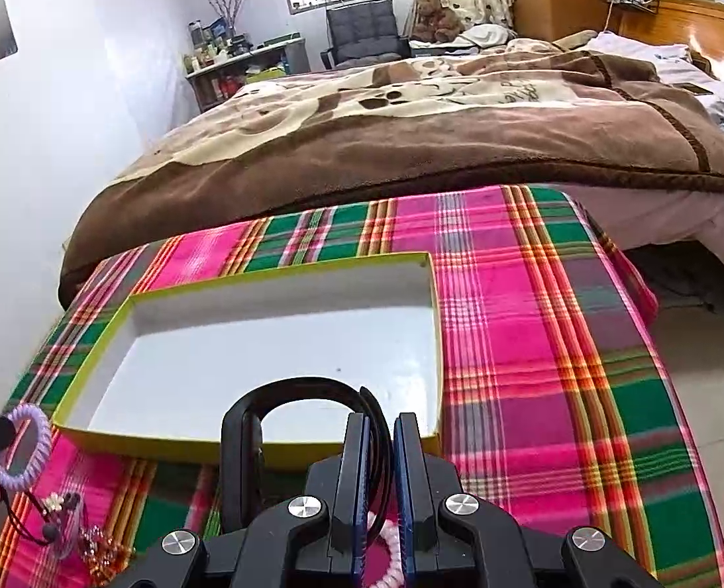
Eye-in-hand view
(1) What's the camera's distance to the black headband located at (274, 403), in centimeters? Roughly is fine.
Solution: 13
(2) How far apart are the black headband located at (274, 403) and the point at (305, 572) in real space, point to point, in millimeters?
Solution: 79
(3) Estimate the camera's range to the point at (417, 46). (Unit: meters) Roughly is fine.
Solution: 2.19
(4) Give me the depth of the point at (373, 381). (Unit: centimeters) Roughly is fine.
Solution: 25
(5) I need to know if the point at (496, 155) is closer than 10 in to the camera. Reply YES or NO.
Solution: NO.
